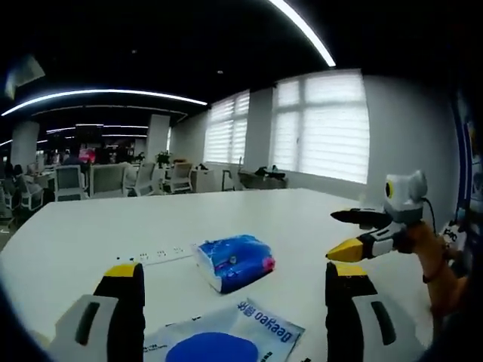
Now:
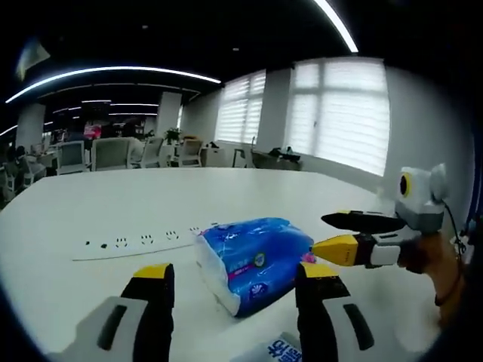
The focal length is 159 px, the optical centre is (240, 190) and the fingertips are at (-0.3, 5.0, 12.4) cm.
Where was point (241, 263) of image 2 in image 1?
[222, 261]
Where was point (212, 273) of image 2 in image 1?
[206, 268]
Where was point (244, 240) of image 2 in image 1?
[223, 248]
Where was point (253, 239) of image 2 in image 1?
[229, 248]
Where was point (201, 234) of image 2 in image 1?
[198, 246]
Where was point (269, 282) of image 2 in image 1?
[239, 272]
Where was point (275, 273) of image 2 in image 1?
[243, 267]
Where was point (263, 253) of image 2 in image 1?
[234, 256]
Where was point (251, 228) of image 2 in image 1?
[227, 241]
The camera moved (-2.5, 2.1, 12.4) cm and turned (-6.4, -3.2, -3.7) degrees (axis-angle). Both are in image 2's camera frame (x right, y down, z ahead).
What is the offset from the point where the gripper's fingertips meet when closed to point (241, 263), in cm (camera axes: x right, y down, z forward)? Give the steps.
Match in image 1: (222, 261)
Lens distortion: too large to triangulate
Depth ~ 13.6 cm
Right of the camera ~ 0.1 cm
Down from the camera ~ 6.8 cm
From the fingertips = (right, down, depth) - fingertips = (0.1, 6.8, 13.6) - (-0.3, 5.0, 12.4) = (0.4, 1.8, 1.2) cm
Between the fingers? maybe
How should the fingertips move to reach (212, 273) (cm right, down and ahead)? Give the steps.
Match in image 1: (206, 268)
Lens distortion: too large to triangulate
Depth ~ 14.3 cm
Right of the camera ~ -2.8 cm
Down from the camera ~ 8.4 cm
From the fingertips = (right, down, depth) - fingertips = (-2.8, 8.4, 14.3) - (-0.3, 5.0, 12.4) = (-2.5, 3.4, 1.9) cm
Between the fingers? no
